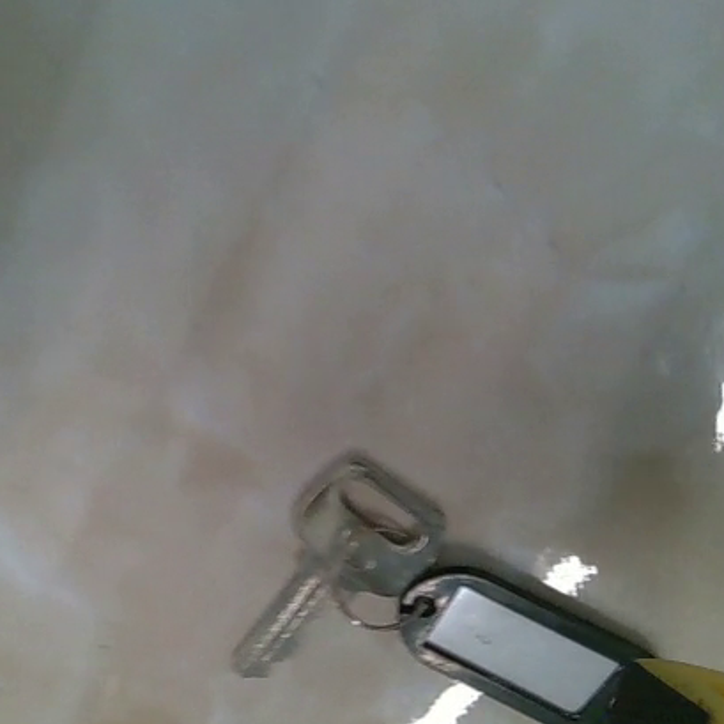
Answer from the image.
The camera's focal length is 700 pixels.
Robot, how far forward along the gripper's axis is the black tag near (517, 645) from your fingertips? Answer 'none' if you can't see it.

2.5 cm

